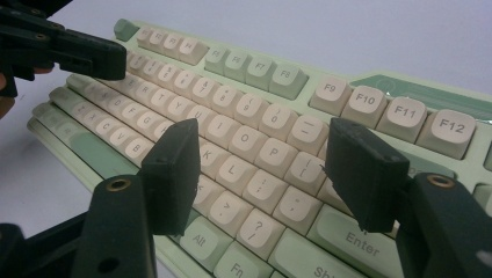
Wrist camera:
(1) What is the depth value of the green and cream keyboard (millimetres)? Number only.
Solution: 121
